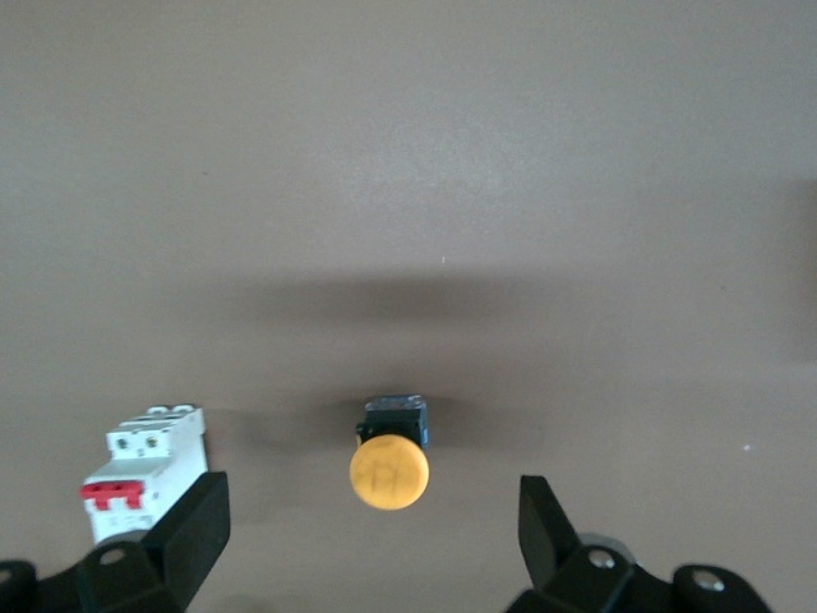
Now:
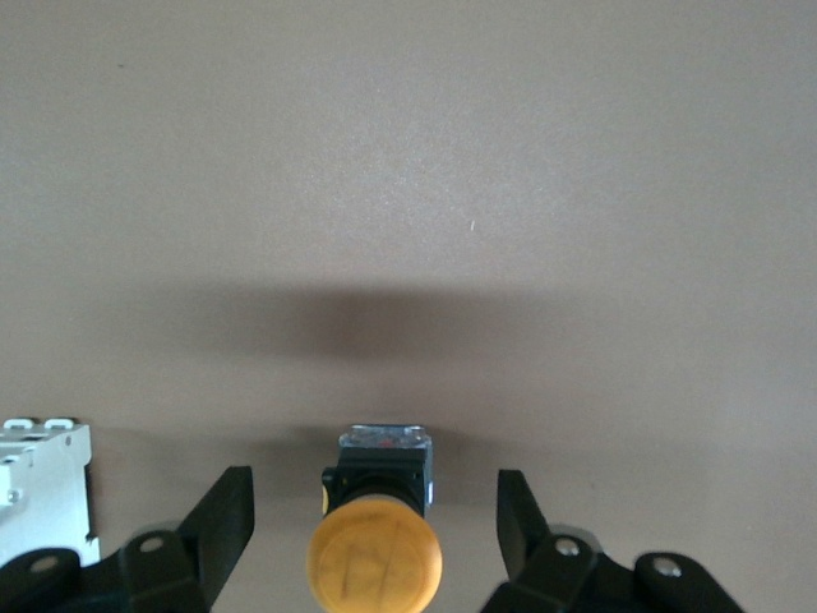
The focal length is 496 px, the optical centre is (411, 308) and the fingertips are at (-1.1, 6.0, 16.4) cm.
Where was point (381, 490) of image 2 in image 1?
[392, 432]
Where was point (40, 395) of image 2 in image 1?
[168, 387]
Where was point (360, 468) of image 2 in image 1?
[380, 422]
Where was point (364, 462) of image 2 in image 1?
[382, 419]
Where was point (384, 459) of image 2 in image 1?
[396, 416]
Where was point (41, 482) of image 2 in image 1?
[181, 444]
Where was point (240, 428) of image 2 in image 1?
[301, 404]
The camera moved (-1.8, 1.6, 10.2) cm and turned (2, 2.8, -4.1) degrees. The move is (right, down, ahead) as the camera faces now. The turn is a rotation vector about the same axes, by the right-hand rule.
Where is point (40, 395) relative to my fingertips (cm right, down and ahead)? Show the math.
In image 1: (168, 387)
Lens distortion: small
Without the rotation = (168, 387) rotated by (-2, -2.8, 4.1) degrees = (130, 388)
Disparity in x = 130 - 40 = 90 px
Pixels from centre = 130 - 411 = -281 px
Depth = (focal length * move right - pixels from centre * move ahead) / disparity = (496 * (-1.8) - (-281) * 10.2) / 90 = (-892.8 - (-2866.2)) / 90 = 1973.4 / 90 = 21.9 cm
Right of the camera ~ -16.6 cm
Down from the camera ~ 3.9 cm
Offset = (right, down, depth) - fingertips = (-16.6, 3.9, 21.9) - (-1.1, 6.0, 16.4) = (-15.5, -2.1, 5.5) cm
Would the fingertips close on that exact spot? no
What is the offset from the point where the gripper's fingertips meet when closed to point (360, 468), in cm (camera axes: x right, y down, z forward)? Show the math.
In image 1: (380, 422)
Lens distortion: small
Without the rotation = (380, 422) rotated by (-2, -2.8, 4.1) degrees = (346, 438)
Disparity in y = 438 - 468 = -30 px
Pixels from centre = 438 - 308 = 130 px
Depth = (focal length * move down - pixels from centre * move ahead) / disparity = (496 * 1.6 - 130 * 10.2) / (-30) = (793.6 - 1326) / (-30) = -532.4 / (-30) = 17.7 cm
Right of the camera = (x - centre x) * depth / focal length = (360 - 411) * 17.7 / 496 = -1.8 cm
Down from the camera = (y - centre y) * depth / focal length = (468 - 308) * 17.7 / 496 = 5.7 cm
Offset = (right, down, depth) - fingertips = (-1.8, 5.7, 17.7) - (-1.1, 6.0, 16.4) = (-0.7, -0.3, 1.3) cm
Would the fingertips close on that exact spot? no
